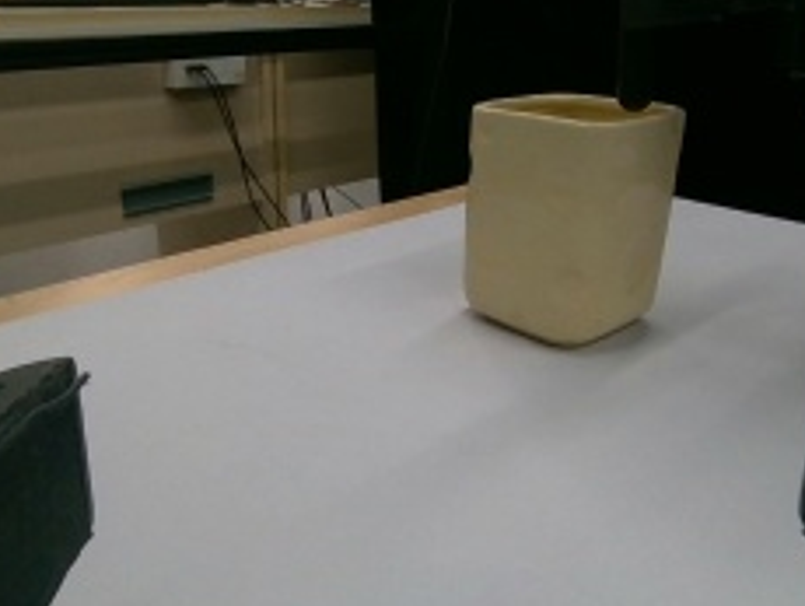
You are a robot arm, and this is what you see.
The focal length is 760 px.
object width the cream square ceramic cup at pixel (575, 155) (centimetres):
9.7
camera range to the cream square ceramic cup at pixel (575, 155) (centimetres):
32.4
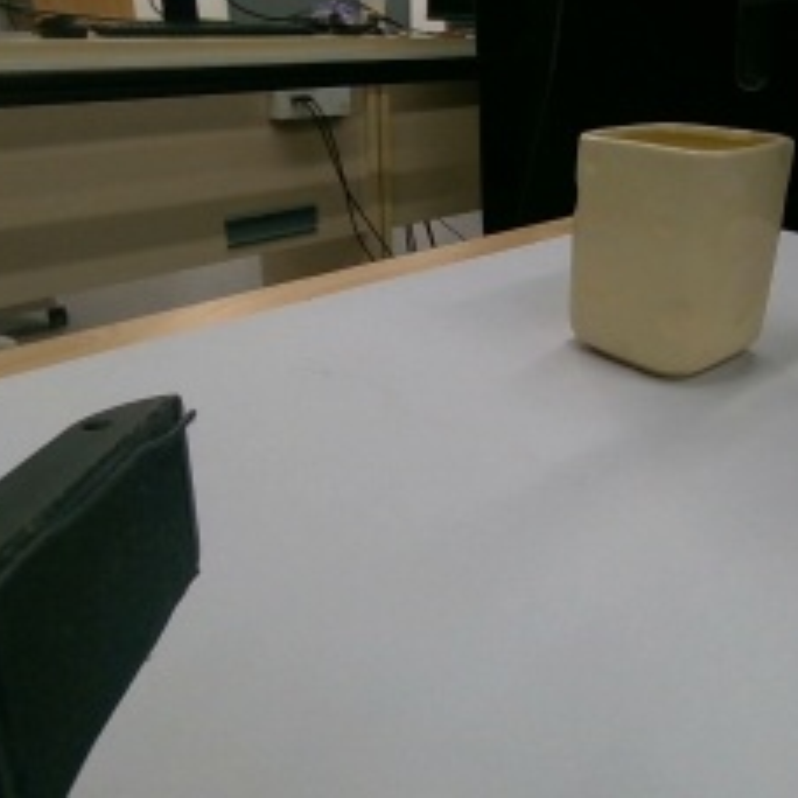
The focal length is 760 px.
camera range to the cream square ceramic cup at pixel (680, 211) (centimetres):
32.6
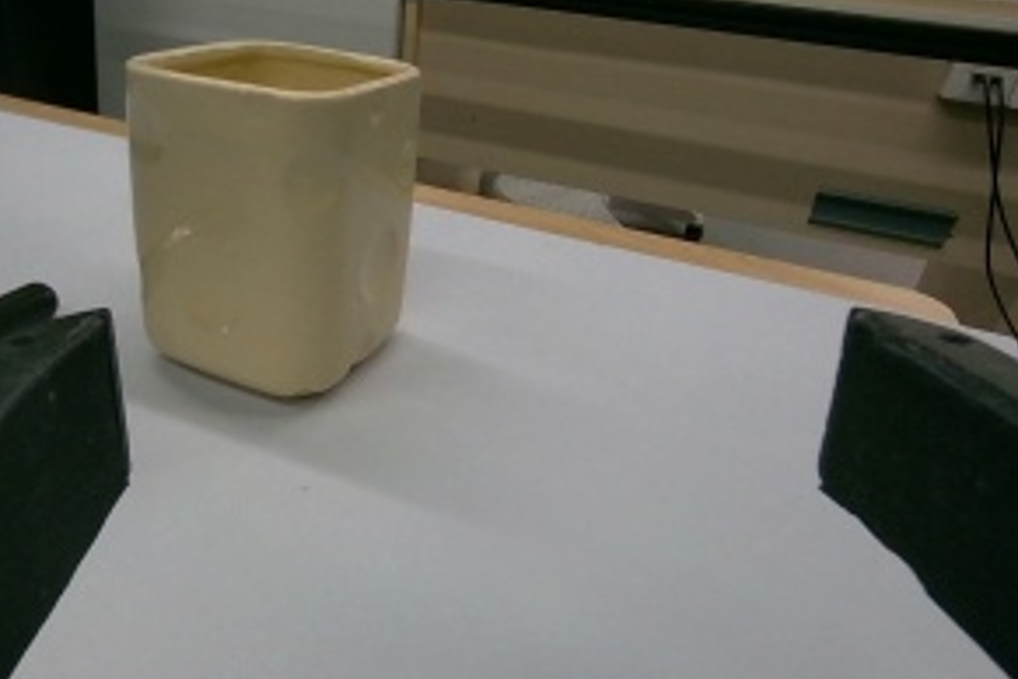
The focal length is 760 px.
camera range to the cup at pixel (271, 124) (centimetres):
21.9
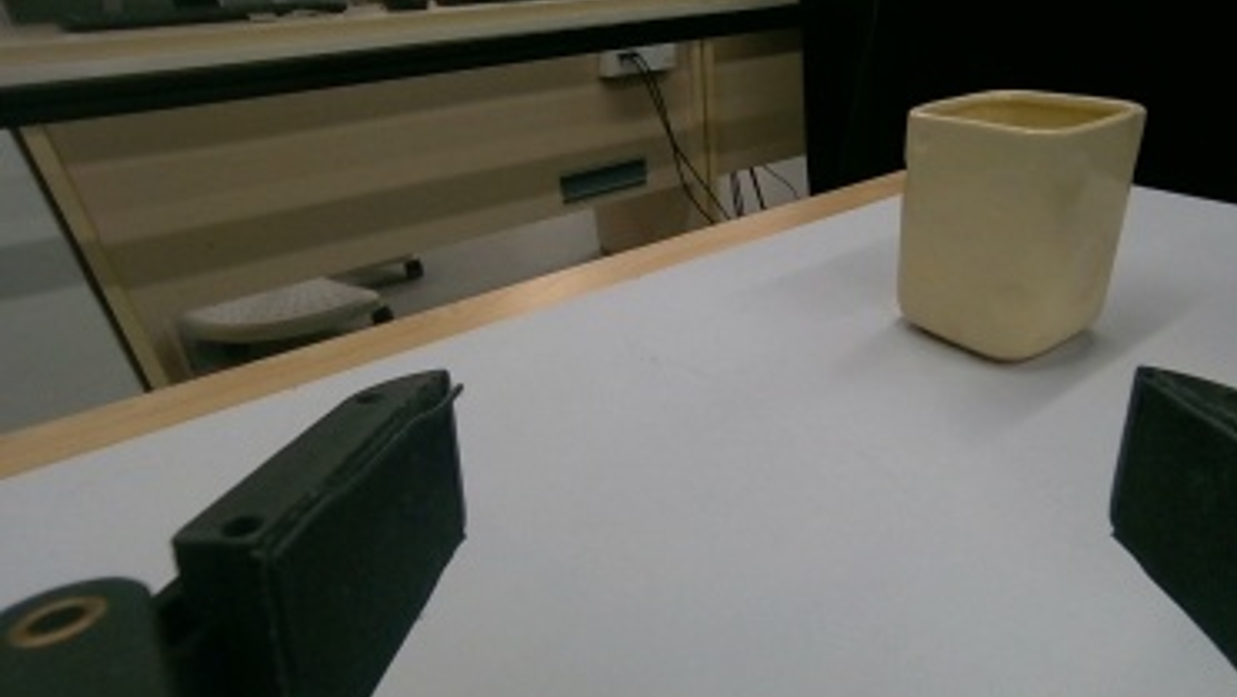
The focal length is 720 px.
camera range to the cream square ceramic cup at pixel (1021, 155) (centimetres):
28.6
